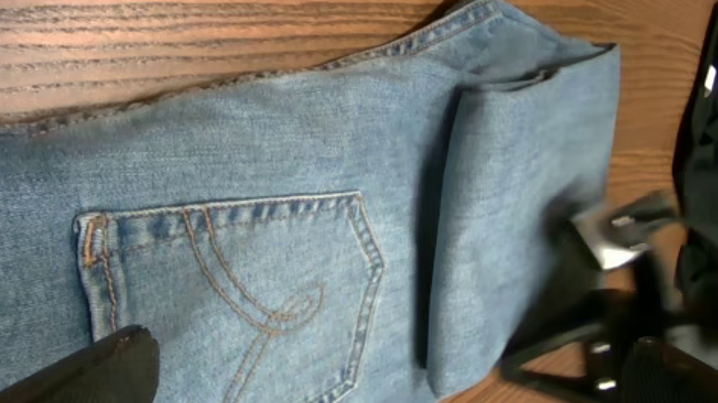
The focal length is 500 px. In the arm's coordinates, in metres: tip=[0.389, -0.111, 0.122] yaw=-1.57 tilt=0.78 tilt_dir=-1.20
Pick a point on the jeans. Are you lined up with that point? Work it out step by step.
Jeans: pixel (289, 216)
Spot straight below the gripper: (191, 235)
Gap right in the image: about 0.043 m
Gap up in the image: about -0.003 m
Image right, in the arm's axes = (cos(yaw), sin(yaw)) = (cos(-1.57), sin(-1.57)) = (0.001, -1.000)
Image up, in the arm's axes = (-sin(yaw), cos(yaw)) = (1.000, 0.001)
Move = gap right * image right + gap up * image up = 0.043 * (0.001, -1.000) + (-0.003) * (1.000, 0.001) = (-0.003, -0.043) m
Goal = tip + move = (0.389, -0.111) + (-0.003, -0.043) = (0.386, -0.154) m
Length of the move = sqrt((-0.003)^2 + (-0.043)^2) = 0.043 m
Lined up (within 0.02 m)? 0.043 >= 0.02, so no
